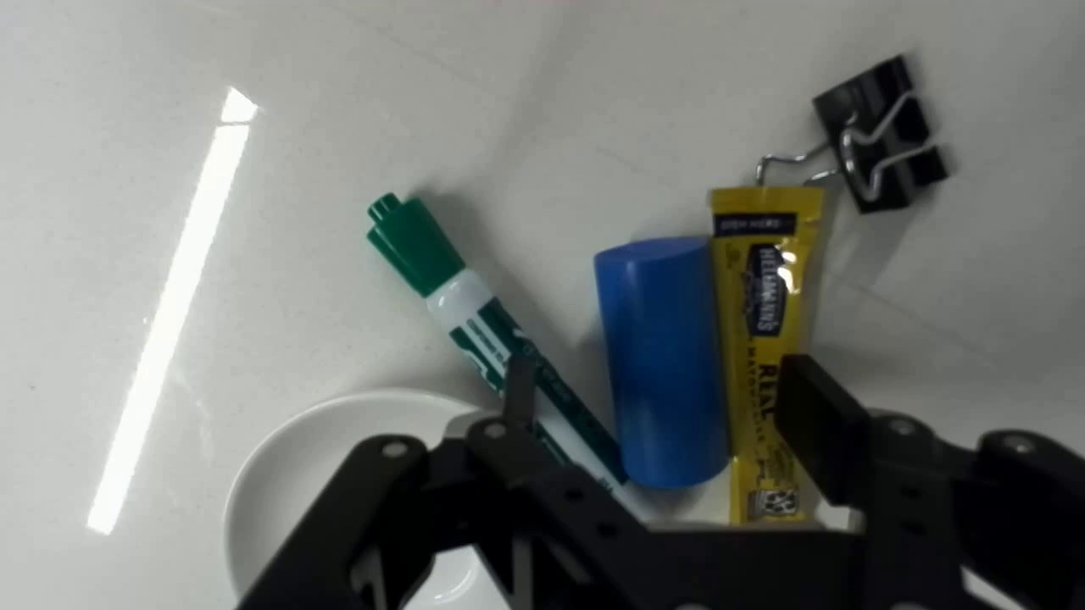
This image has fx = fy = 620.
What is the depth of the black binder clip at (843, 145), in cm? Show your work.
Physical size ≈ 3.2 cm
Endpoints: (819, 95), (877, 212)
Size in pixels = √((877 − 819)² + (212 − 95)²) = 131 px
Distance = focal length × physical size ÷ size in pixels = 620 × 3.2 ÷ 131 = 15.1 cm
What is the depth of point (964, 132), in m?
0.150
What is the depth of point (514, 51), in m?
0.160
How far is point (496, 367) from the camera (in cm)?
17.1
